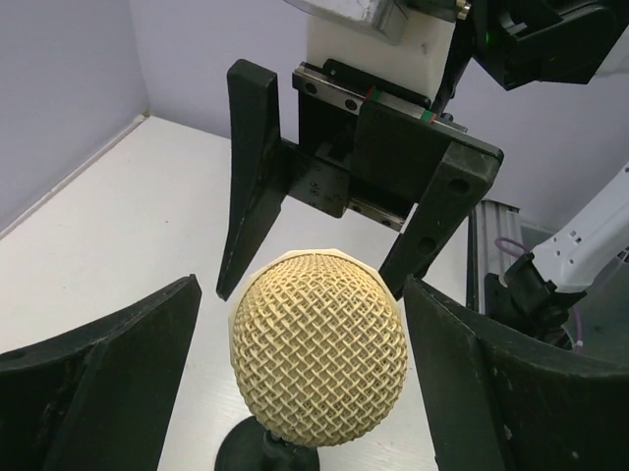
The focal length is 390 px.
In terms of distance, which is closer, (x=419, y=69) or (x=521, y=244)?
(x=419, y=69)

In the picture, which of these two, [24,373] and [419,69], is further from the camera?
[419,69]

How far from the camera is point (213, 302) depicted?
55.4 centimetres

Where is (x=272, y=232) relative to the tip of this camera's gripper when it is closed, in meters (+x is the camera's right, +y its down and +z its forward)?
(-0.070, -0.033, 0.513)

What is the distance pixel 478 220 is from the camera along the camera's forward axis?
76.9 cm

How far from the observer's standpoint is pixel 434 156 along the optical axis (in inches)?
6.33

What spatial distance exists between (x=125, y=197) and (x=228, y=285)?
1.776 feet

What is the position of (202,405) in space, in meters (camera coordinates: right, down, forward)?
(-0.137, 0.199, 0.459)

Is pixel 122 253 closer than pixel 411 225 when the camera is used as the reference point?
No

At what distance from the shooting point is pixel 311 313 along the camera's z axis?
108mm

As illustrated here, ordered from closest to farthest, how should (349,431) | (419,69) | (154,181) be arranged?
1. (349,431)
2. (419,69)
3. (154,181)

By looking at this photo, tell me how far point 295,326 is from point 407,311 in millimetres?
58

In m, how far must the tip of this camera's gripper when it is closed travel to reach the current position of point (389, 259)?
0.05

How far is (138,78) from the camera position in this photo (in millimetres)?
796

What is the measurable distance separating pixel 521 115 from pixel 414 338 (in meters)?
0.67

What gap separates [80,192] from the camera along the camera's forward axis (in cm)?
65.3

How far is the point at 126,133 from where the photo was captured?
778 millimetres

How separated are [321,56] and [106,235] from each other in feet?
1.82

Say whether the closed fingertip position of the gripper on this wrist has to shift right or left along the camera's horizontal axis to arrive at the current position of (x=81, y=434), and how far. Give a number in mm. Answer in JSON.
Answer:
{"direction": "left", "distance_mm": 41}

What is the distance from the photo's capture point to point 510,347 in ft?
0.26

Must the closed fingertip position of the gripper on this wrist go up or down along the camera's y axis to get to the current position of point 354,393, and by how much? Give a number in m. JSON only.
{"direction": "down", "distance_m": 0.024}

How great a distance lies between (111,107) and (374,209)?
28.09 inches

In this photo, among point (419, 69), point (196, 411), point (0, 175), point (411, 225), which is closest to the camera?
point (419, 69)

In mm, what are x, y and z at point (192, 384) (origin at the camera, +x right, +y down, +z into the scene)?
(-155, 179, 474)

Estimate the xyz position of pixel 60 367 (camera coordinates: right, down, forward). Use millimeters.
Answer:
(-47, 24, 70)

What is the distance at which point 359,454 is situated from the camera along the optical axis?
0.45 m

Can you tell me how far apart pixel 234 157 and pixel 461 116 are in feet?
2.04
